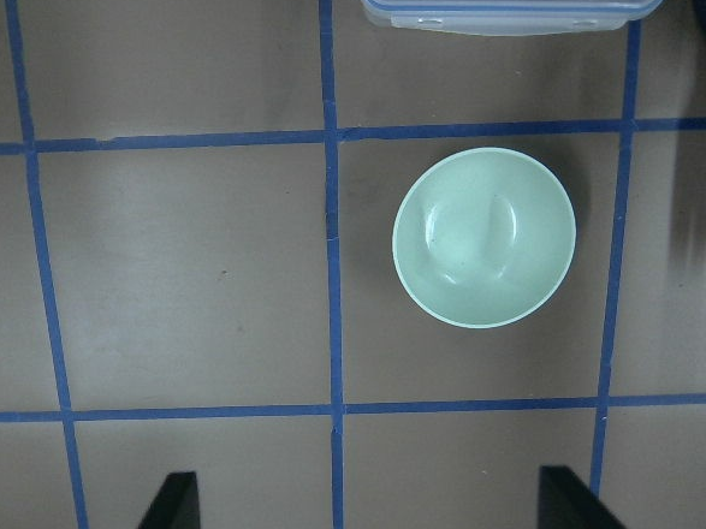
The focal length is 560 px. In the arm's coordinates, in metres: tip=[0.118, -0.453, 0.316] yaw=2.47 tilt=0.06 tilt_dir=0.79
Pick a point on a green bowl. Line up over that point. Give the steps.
Green bowl: pixel (485, 223)
Going straight down, the gripper lands at: (342, 289)
Error right in the picture ≈ 0.117 m
Error up in the picture ≈ 0.055 m
Picture right, in the arm's axes = (cos(yaw), sin(yaw)) = (cos(2.47), sin(2.47)) = (-0.783, 0.622)
Picture up, in the arm's axes = (-sin(yaw), cos(yaw)) = (-0.622, -0.783)
Move = error right * picture right + error up * picture up = 0.117 * (-0.783, 0.622) + 0.055 * (-0.622, -0.783) = (-0.126, 0.030) m
Goal = tip + move = (0.118, -0.453) + (-0.126, 0.030) = (-0.008, -0.423) m
Distance to move = sqrt((-0.126)^2 + 0.030^2) = 0.130 m
Lined up before moving (within 0.02 m)? 0.130 >= 0.02, so no
